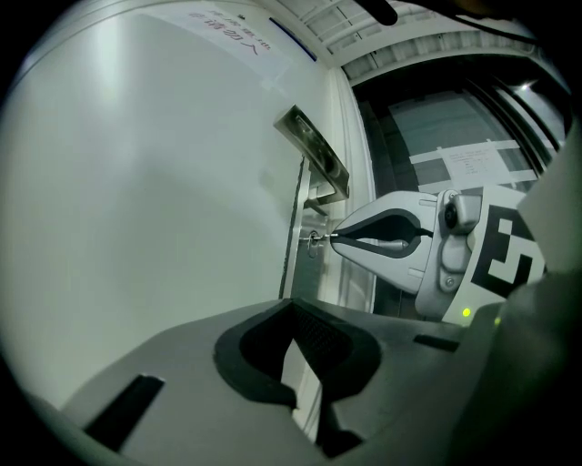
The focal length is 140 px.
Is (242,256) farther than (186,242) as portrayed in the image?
Yes

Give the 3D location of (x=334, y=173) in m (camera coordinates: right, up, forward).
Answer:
(0.046, 0.065, 0.140)

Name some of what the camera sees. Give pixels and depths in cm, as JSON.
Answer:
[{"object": "lock cylinder", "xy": [312, 241], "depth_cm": 18.7}]

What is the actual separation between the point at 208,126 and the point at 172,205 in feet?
0.279

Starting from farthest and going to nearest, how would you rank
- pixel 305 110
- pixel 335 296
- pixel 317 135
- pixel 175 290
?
pixel 305 110 > pixel 335 296 > pixel 317 135 > pixel 175 290

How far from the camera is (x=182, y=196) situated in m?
0.090

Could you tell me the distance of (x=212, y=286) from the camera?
103mm

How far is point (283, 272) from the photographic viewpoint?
0.530 ft

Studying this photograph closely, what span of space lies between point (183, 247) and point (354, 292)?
25.2cm

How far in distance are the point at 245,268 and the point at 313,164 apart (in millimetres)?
124

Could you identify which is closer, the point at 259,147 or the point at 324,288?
the point at 259,147

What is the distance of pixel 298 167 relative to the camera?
19.6 centimetres

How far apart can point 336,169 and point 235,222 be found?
0.118m

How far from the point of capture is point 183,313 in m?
0.082

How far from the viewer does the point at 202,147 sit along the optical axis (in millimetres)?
100

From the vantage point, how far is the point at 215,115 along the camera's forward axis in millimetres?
106

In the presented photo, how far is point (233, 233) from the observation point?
0.398ft

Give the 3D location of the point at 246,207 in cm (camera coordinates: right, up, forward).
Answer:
(-4.5, 2.5, 13.3)
